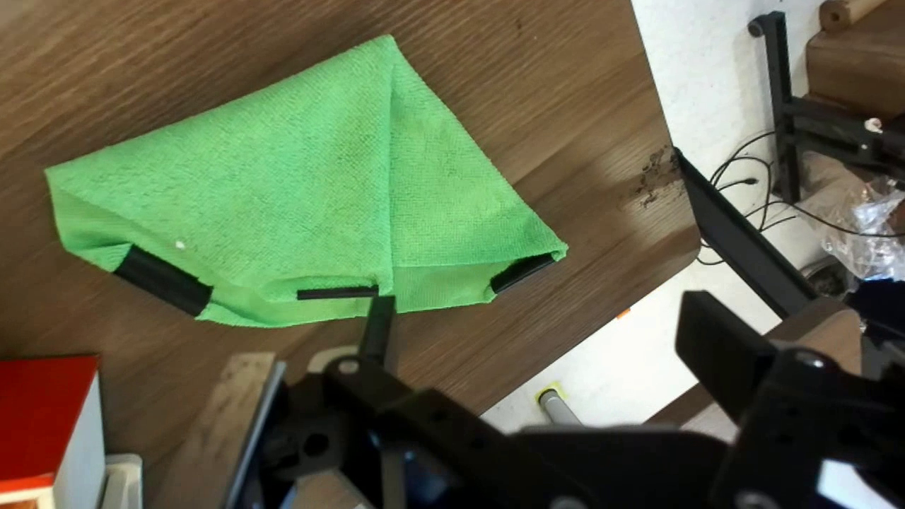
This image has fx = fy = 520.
narrower than 8.7 mm, the black strip at pixel 143,269? Write 1 for yes and 0 for no. 0
how far is the green towel at pixel 325,186 from the black strip at pixel 143,269 in real life
Tell me briefly. I get 111 mm.
